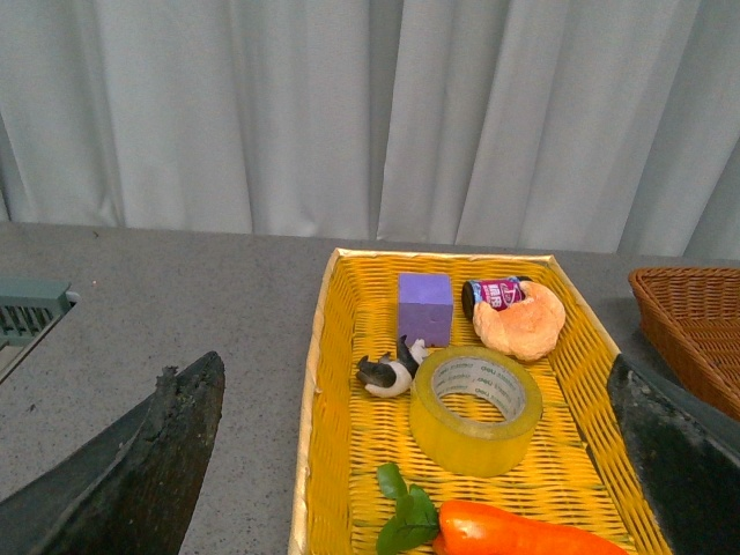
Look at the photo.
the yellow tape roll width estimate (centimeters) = 10.2
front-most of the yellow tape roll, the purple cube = yellow tape roll
